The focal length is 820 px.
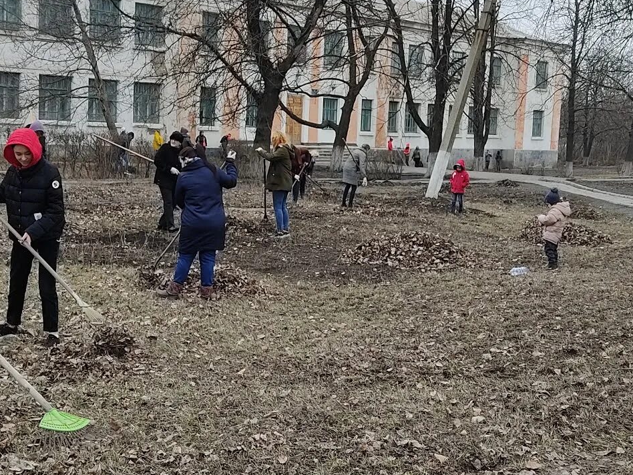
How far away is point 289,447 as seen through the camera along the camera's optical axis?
16.3ft

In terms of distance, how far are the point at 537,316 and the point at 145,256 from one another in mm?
6068

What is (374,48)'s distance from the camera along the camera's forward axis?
2656 cm

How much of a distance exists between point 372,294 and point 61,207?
13.8 ft

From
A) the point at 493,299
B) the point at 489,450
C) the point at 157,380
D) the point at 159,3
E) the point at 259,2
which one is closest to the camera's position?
the point at 489,450

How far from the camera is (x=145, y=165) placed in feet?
92.9

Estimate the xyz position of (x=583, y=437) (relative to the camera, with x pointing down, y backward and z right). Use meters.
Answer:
(1.26, -5.14, 1.68)

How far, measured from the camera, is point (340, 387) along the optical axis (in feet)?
20.3

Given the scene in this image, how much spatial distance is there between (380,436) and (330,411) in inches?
22.5

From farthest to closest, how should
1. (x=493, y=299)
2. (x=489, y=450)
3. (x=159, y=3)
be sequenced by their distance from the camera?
1. (x=159, y=3)
2. (x=493, y=299)
3. (x=489, y=450)

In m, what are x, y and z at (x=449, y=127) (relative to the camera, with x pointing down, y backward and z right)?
(-2.77, -20.46, 3.35)

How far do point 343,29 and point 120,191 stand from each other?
1062cm

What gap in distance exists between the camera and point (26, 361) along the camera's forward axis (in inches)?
260

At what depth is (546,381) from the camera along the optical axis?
6.19m

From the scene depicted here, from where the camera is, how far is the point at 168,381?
6259 mm

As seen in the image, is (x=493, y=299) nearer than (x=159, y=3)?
Yes

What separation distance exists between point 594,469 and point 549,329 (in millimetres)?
2979

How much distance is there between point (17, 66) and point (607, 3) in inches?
977

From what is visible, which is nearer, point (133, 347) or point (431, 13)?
point (133, 347)

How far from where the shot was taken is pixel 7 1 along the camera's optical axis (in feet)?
116

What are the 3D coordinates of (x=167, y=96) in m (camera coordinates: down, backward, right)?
(-6.66, -38.59, -7.00)

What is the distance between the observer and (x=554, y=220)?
10.9 meters
